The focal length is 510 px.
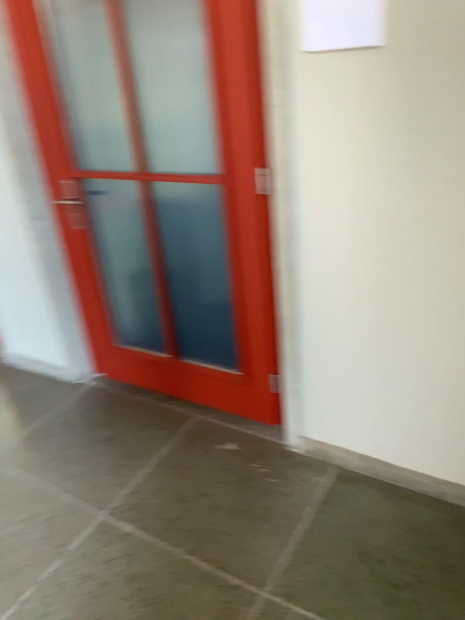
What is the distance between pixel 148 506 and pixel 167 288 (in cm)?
89

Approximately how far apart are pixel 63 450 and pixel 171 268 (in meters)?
0.94

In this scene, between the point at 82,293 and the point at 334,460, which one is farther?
the point at 82,293

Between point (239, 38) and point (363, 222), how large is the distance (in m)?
0.68

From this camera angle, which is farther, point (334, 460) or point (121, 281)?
point (121, 281)

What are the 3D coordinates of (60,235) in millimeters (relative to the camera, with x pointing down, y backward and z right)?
(-314, -2361, -786)

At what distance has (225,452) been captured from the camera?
216 cm

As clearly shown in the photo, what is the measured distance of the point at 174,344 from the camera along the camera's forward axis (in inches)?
92.9

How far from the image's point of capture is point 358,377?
6.09 ft

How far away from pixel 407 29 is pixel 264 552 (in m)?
1.63

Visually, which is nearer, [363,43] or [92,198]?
[363,43]

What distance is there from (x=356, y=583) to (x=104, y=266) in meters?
1.68

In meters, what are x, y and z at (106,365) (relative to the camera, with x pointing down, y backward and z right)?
(0.32, -2.63, -0.64)

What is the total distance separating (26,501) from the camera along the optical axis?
203cm

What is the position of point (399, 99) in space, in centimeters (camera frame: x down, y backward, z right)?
(-55, -138, 45)

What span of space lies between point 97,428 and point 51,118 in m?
1.40

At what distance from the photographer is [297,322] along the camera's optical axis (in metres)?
1.88

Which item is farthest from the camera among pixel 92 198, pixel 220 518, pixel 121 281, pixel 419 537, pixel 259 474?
pixel 92 198

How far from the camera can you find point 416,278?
1581 millimetres

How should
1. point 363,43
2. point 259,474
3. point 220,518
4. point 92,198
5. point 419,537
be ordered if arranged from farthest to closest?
point 92,198, point 259,474, point 220,518, point 419,537, point 363,43

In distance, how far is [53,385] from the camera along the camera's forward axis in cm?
273

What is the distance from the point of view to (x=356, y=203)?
1.57 m

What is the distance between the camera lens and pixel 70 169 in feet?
7.84
